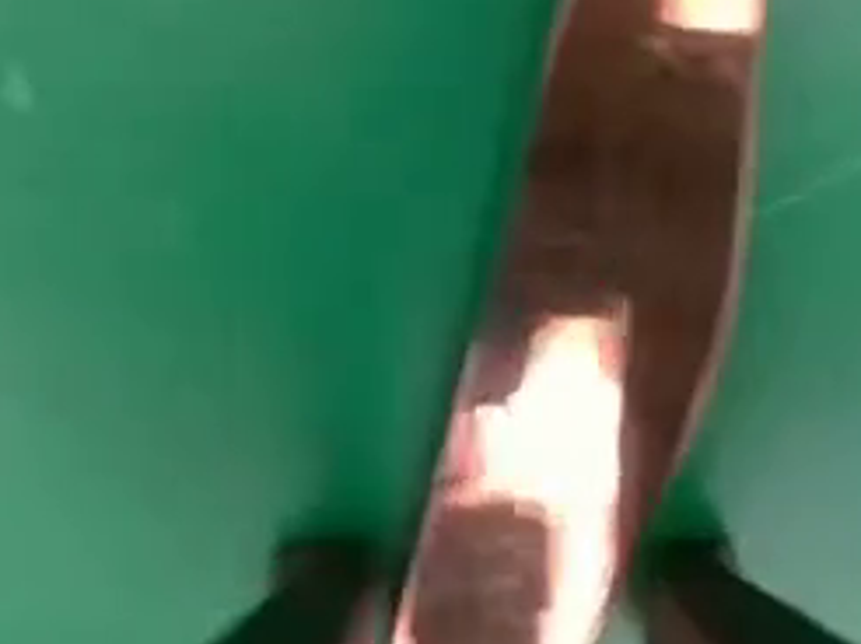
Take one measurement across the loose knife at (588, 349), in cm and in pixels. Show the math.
Real size ≈ 1.9 cm
Endpoints: (485, 322), (708, 381)
Apparent size = √((708 − 485)² + (381 − 322)²) = 231 px
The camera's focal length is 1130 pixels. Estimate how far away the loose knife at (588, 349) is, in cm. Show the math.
Depth = focal length × real size / apparent size = 1130 × 1.9 / 231 = 9.3 cm
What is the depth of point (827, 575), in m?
0.104
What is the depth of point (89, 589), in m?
0.107
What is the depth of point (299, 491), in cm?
10.1
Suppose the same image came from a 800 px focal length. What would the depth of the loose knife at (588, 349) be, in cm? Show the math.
Depth = focal length × real size / apparent size = 800 × 1.9 / 231 = 6.6 cm
